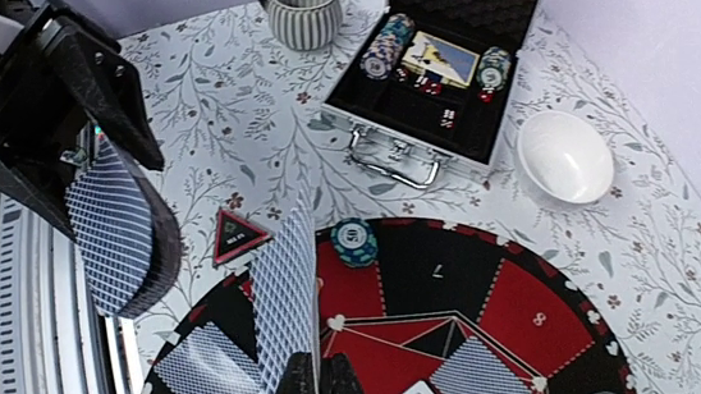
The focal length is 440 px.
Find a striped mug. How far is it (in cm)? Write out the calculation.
Location: (301, 19)
Edge pixels: (268, 19), (342, 8)
Size in pixels = √((342 − 268)² + (19 − 8)²) = 75 px
Real size ≈ 9.8 cm
Distance from the camera = focal length × real size / size in pixels = 440 × 9.8 / 75 = 57.5 cm
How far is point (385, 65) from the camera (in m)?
0.532
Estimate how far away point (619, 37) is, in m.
0.514
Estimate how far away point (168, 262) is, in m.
0.153
